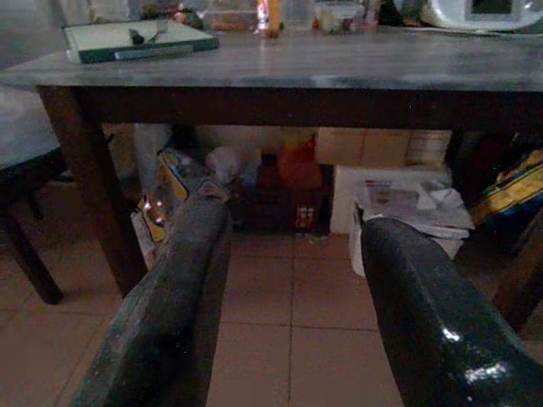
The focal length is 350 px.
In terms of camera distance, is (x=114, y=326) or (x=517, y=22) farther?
(x=517, y=22)

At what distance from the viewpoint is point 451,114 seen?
21.79 inches

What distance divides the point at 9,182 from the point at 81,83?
1.522ft

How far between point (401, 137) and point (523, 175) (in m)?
0.339

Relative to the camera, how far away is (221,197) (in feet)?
3.746

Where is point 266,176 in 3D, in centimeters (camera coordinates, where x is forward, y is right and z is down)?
(120.5, -2.6, -9.4)

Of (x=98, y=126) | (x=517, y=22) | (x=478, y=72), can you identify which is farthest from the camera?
(x=517, y=22)

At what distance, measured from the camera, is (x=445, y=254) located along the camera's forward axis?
3.00 inches

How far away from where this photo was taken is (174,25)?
81.8 centimetres

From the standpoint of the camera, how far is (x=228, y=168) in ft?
3.859

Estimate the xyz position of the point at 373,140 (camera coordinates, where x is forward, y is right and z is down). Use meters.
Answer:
(1.066, 0.310, -0.197)

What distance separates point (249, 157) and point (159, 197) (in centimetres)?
35.4

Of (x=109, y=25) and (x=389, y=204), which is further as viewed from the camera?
(x=389, y=204)

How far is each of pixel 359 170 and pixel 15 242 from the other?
3.262 ft

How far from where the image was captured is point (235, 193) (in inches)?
47.81

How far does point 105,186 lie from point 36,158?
0.359 metres

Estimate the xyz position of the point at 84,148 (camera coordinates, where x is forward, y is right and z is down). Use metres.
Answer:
(0.645, -0.360, -0.104)

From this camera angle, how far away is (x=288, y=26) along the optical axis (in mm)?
891

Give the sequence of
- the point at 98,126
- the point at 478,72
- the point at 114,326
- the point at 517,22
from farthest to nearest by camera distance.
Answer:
the point at 517,22 > the point at 98,126 > the point at 478,72 > the point at 114,326

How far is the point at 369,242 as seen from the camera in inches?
3.92

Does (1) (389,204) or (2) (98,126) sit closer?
(2) (98,126)

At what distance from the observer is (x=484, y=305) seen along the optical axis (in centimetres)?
6.2

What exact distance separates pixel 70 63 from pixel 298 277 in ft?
2.677
